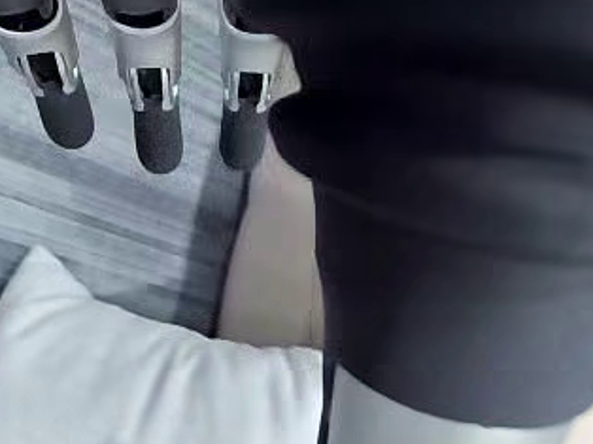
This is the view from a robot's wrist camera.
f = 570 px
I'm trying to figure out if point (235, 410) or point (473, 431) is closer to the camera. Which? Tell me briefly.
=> That's point (473, 431).
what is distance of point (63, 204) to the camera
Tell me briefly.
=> Its depth is about 55.6cm.
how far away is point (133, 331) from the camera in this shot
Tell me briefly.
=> I'd say 49.6cm.
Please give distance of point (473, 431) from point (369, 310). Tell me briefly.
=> 1.8cm
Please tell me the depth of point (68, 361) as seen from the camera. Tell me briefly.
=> It's about 48.6cm away.
